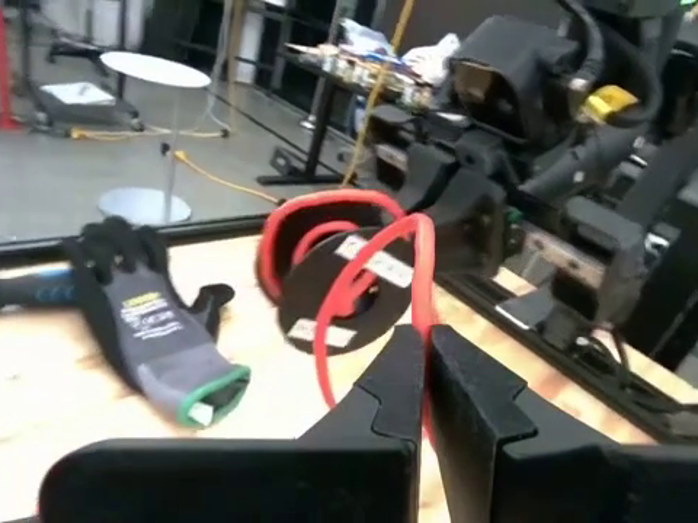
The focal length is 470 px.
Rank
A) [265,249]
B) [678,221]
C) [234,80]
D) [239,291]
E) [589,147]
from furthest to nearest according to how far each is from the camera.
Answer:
[234,80] > [678,221] > [239,291] > [589,147] > [265,249]

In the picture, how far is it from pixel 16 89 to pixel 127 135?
0.72 metres

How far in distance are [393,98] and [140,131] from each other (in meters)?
1.88

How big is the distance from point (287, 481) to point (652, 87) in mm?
278

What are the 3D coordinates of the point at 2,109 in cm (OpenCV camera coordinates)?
(-191.0, -83.9, 266.6)

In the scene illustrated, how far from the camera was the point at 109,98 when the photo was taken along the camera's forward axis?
3.15 m

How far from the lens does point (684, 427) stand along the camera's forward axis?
0.47m

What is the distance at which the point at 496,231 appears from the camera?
23.0 cm

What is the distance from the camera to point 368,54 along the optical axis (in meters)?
2.45

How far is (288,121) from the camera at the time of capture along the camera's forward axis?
4.67 metres

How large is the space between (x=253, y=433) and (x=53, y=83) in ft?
12.39

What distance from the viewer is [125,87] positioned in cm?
377.1

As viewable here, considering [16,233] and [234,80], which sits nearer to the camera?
[16,233]

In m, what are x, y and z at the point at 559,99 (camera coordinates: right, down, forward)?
(0.097, -0.075, 0.212)

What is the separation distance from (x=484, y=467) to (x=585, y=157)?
9.31 inches

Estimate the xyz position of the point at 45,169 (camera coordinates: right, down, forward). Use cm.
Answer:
(-152.3, -46.5, 242.3)

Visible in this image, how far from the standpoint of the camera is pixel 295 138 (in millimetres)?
4175

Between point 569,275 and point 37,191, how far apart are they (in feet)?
8.32

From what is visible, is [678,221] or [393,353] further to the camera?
[678,221]

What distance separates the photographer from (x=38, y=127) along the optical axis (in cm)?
280.7

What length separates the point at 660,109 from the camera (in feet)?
0.93

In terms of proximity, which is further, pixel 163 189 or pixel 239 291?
pixel 163 189

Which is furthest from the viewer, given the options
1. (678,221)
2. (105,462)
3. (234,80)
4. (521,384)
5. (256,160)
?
(234,80)
